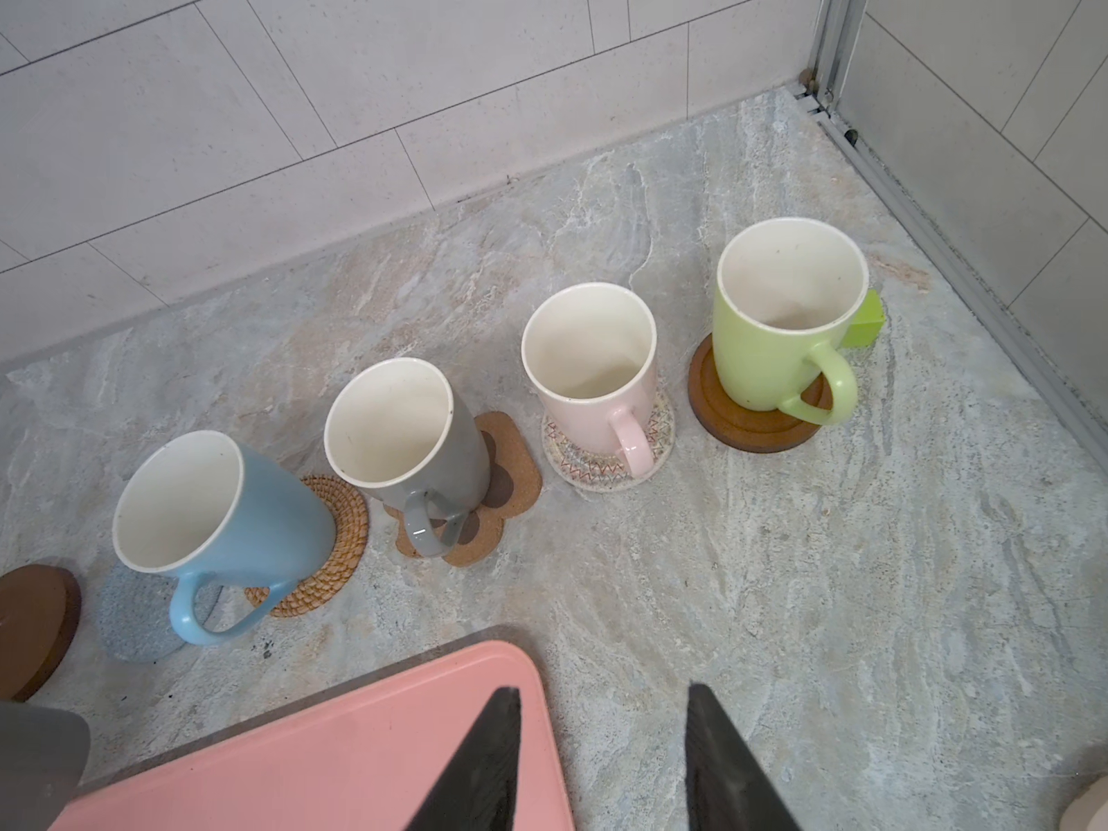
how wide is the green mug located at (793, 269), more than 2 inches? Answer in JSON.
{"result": true}
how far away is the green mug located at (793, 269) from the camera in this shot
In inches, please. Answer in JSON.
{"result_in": 12.1}
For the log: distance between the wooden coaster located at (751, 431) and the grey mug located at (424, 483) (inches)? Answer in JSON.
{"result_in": 9.0}
